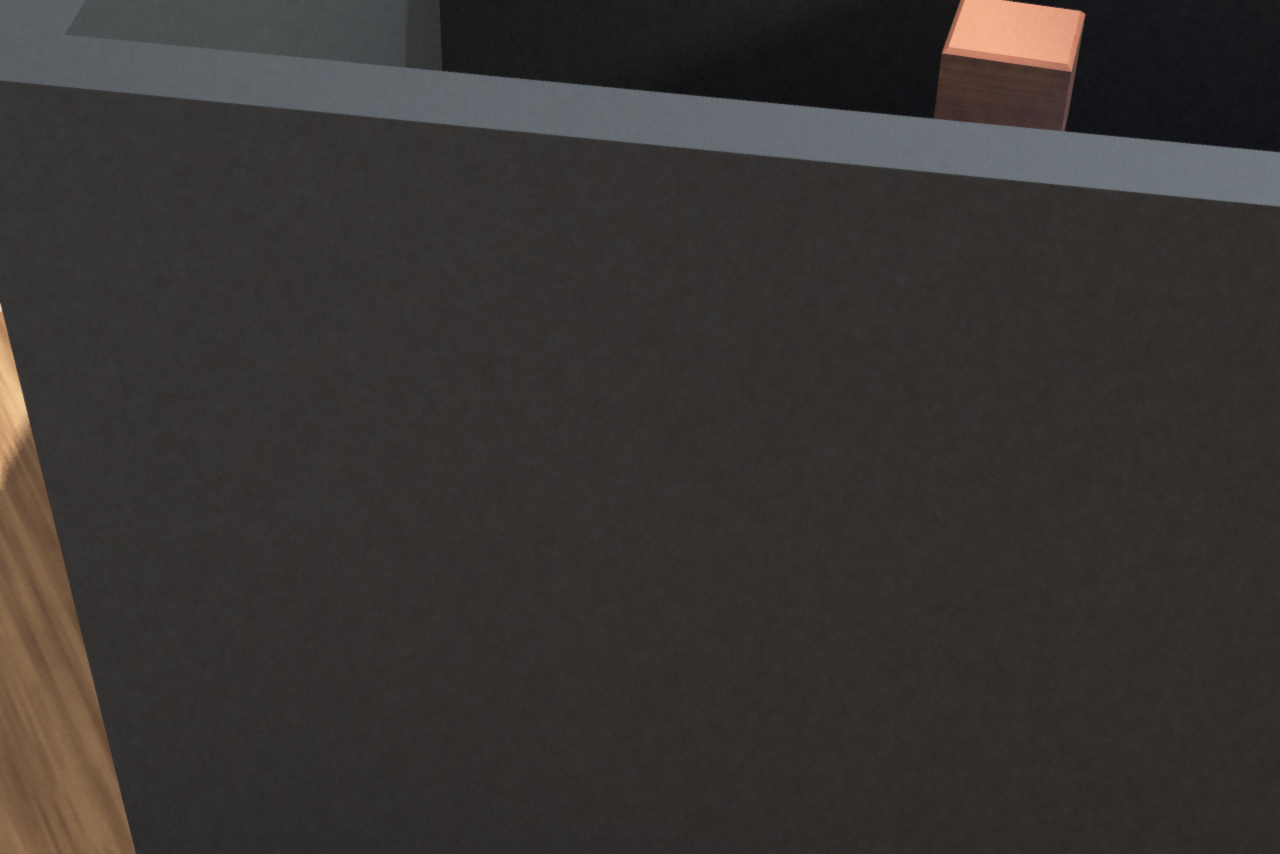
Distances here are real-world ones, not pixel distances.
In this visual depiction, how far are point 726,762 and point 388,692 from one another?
0.221 feet

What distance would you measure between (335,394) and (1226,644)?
0.526 feet

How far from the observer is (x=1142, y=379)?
301 mm

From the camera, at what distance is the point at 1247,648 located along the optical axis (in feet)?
1.115

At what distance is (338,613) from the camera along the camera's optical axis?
0.362m

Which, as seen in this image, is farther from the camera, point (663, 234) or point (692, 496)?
point (692, 496)

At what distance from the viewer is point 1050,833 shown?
0.383 meters

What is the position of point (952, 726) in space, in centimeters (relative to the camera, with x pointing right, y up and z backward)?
(5.9, -5.6, -36.4)

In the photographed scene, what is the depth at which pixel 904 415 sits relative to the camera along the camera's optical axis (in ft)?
1.024

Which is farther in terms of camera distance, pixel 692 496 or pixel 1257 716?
pixel 1257 716

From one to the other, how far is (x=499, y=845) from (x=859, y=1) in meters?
0.295

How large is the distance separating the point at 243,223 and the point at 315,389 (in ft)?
0.114

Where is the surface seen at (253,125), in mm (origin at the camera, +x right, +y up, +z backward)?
(-57, 45, -288)

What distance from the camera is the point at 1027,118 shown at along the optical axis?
518 millimetres

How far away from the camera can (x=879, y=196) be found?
0.284 metres

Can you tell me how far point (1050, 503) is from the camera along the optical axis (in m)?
0.322
